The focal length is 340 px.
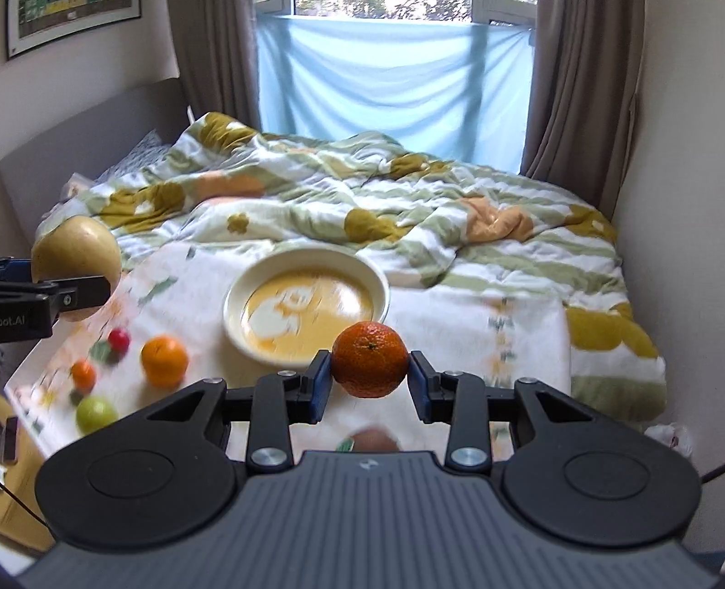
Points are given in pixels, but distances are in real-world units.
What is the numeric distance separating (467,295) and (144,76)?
5.638 feet

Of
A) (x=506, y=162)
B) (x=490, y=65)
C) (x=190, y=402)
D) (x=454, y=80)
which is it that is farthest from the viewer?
(x=506, y=162)

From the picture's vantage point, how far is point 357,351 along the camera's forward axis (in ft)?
0.41

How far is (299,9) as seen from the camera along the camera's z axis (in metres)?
1.12

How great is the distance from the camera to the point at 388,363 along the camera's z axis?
12.5cm

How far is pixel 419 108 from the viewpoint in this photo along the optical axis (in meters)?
1.29

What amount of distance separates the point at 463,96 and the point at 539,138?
36.6 cm

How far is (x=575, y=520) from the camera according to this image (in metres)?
0.04

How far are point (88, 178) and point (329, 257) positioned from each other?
4.046 feet

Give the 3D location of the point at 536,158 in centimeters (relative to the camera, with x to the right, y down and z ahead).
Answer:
(69.0, -53.5, 114.4)

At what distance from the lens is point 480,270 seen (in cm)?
74.8

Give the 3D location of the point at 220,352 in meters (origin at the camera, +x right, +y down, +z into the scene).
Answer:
(-0.160, 0.067, 0.357)

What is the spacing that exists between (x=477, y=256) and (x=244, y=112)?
50.23 inches

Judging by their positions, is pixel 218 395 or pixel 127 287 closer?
pixel 218 395

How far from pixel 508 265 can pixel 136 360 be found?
762 mm

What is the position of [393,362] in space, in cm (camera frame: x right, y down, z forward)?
(1.1, 2.6, 12.6)

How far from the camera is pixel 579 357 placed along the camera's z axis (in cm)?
46.1

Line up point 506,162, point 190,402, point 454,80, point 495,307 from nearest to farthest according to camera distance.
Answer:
point 190,402, point 495,307, point 454,80, point 506,162

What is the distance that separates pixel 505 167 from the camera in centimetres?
134.9

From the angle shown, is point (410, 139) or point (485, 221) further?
point (410, 139)

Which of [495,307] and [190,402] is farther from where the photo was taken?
[495,307]

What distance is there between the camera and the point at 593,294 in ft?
2.14

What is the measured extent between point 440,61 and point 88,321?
1443 millimetres
